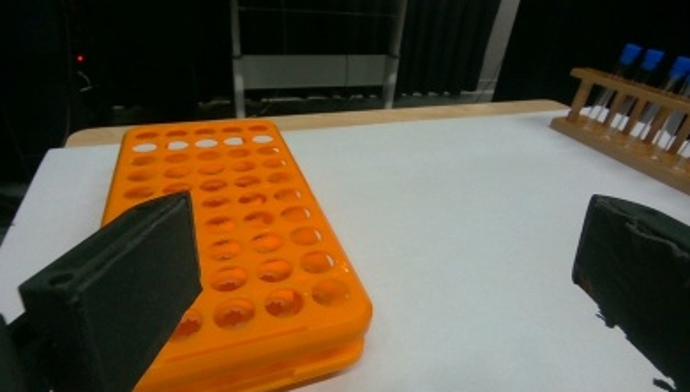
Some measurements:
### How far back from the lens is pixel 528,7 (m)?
Close to 1.364m.

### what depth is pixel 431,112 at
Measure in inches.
I'd say 24.5in.

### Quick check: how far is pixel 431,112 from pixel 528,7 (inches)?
41.7in or so.

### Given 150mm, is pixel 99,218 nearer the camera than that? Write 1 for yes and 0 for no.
0

